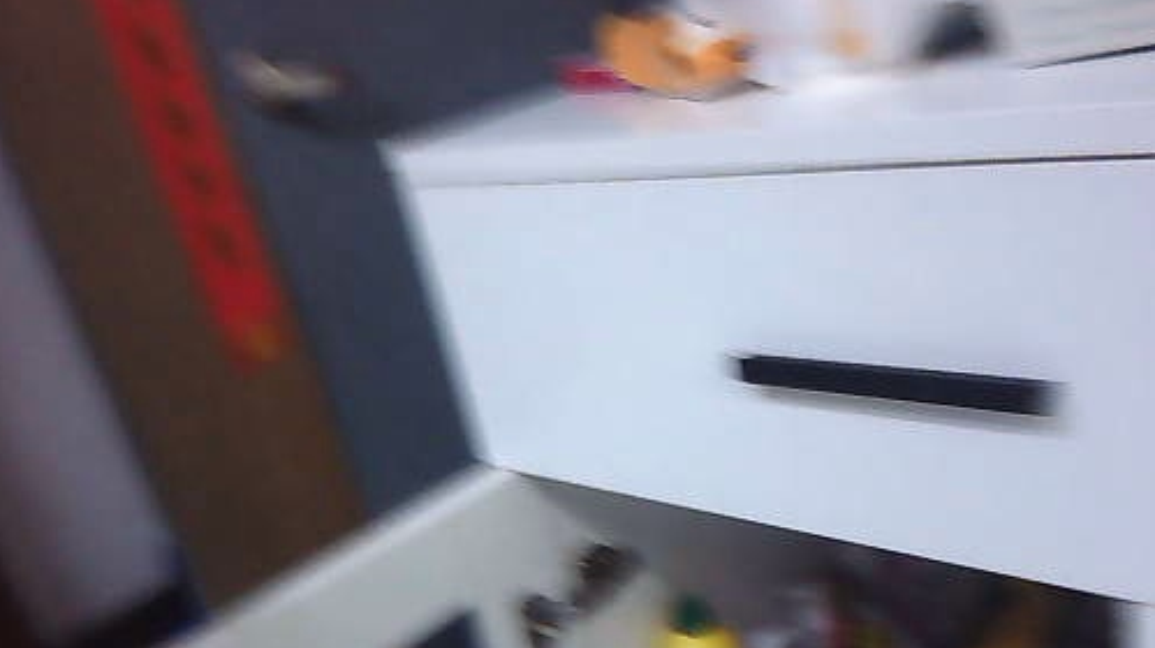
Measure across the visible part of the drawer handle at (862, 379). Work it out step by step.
Physical size: about 14.5 cm
Edge pixels: (736, 367), (1051, 399)
Apparent size = sqrt((1051 - 736)^2 + (399 - 367)^2) = 317 px
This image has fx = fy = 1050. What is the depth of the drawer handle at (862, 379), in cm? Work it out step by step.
Distance = focal length * physical size / apparent size = 1050 * 14.5 / 317 = 48.0 cm
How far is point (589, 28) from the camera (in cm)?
123.7
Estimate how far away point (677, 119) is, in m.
0.529
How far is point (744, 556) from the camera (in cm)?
91.6
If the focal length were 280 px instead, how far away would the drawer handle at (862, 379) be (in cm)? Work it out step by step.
Distance = focal length * physical size / apparent size = 280 * 14.5 / 317 = 12.8 cm
